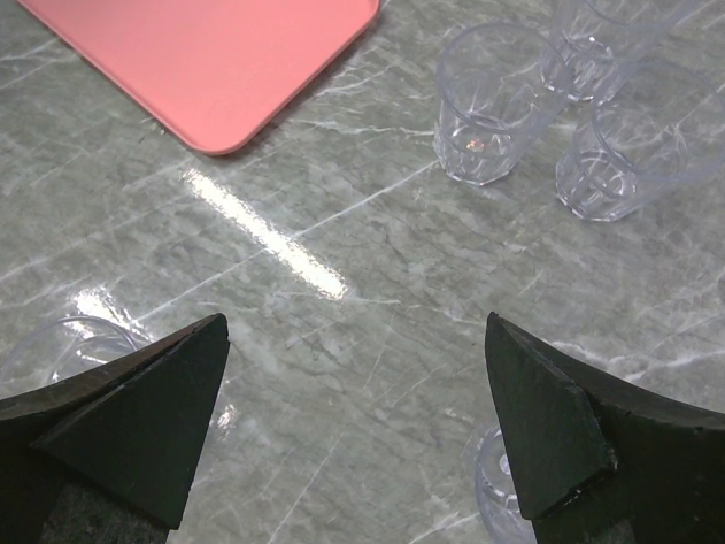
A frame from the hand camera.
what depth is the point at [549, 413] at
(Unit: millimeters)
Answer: 93 mm
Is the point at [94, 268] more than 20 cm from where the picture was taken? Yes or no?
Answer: Yes
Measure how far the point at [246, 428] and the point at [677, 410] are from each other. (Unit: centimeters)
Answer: 29.2 cm
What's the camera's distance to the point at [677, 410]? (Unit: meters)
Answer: 0.073 m
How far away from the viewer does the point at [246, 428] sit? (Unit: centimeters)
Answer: 31.8 cm
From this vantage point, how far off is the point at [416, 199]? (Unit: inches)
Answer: 14.1 in
